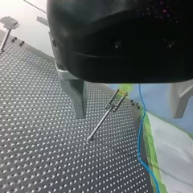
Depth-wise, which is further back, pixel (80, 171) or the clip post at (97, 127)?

The clip post at (97, 127).

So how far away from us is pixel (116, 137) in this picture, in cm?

74.7 cm.

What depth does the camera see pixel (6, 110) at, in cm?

58.8 cm.

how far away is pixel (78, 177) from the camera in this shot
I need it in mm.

532 mm.

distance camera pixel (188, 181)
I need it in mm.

773 mm.

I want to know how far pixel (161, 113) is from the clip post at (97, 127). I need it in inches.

26.4 in.

